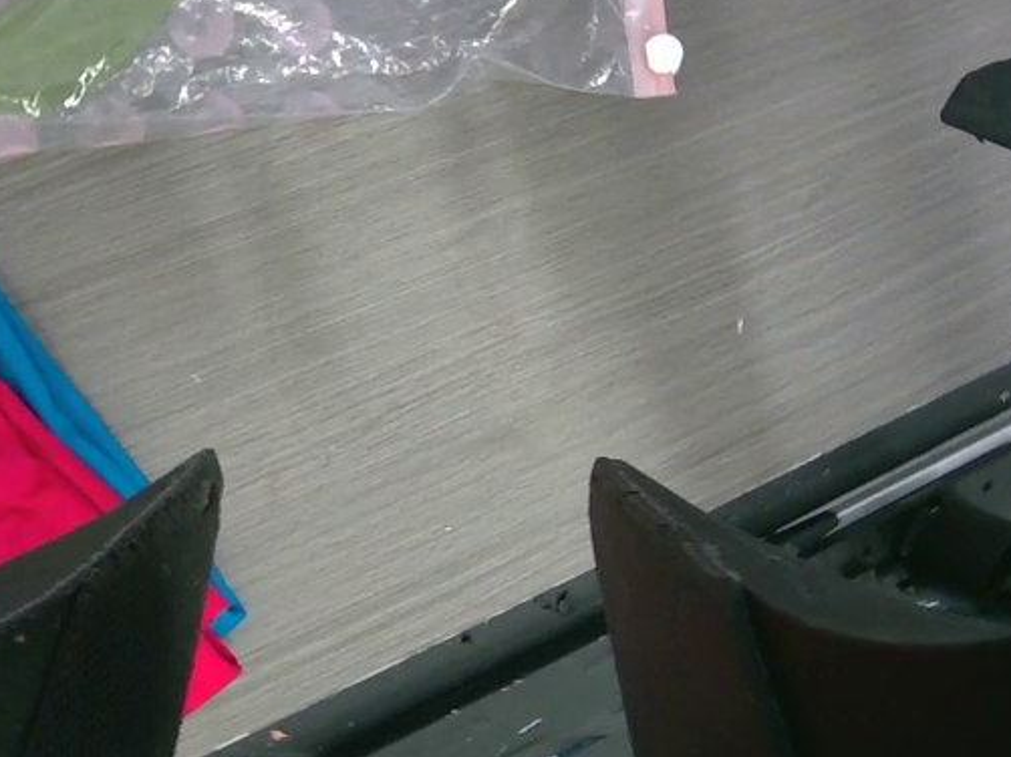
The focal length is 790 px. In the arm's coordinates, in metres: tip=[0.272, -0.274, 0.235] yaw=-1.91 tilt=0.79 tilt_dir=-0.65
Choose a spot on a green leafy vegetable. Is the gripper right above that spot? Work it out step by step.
Green leafy vegetable: at (51, 49)
Spot straight below the gripper: (270, 354)
Error right in the image ≈ -0.084 m
Error up in the image ≈ 0.123 m
Image right, in the arm's axes = (cos(yaw), sin(yaw)) = (cos(-1.91), sin(-1.91)) = (-0.333, -0.943)
Image up, in the arm's axes = (-sin(yaw), cos(yaw)) = (0.943, -0.333)
Move = error right × image right + error up × image up = -0.084 × (-0.333, -0.943) + 0.123 × (0.943, -0.333) = (0.144, 0.038) m
Target = tip + move = (0.272, -0.274) + (0.144, 0.038) = (0.416, -0.236) m
Length of the move = √(0.144² + 0.038²) = 0.149 m
Lined up (within 0.02 m)? 0.149 ≥ 0.02, so no
